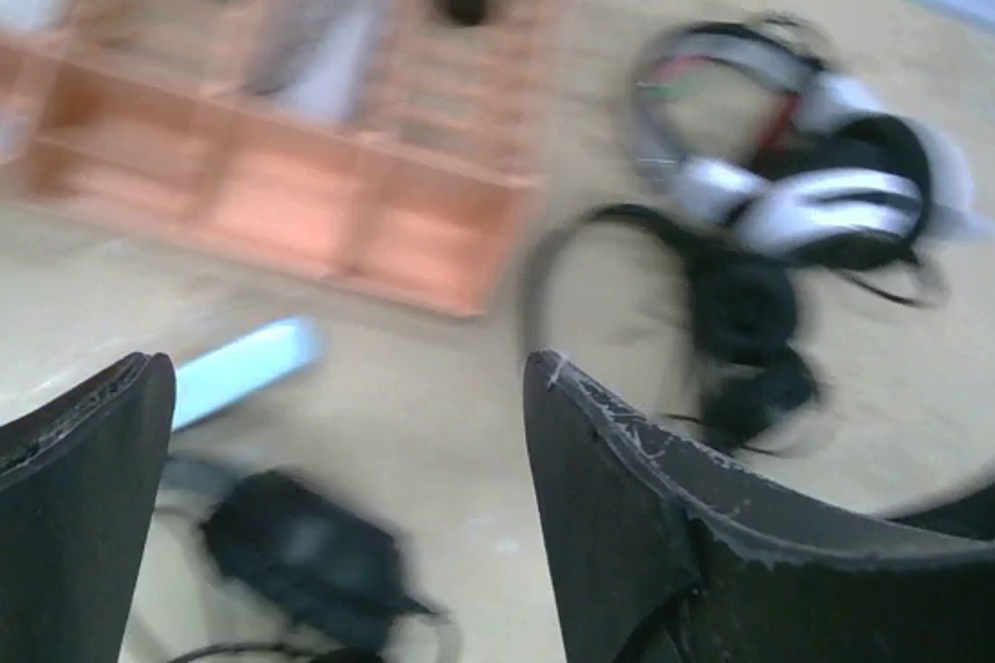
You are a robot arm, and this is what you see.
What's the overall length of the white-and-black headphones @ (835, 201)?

About 20.6 cm.

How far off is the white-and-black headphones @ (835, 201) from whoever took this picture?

About 44.6 cm.

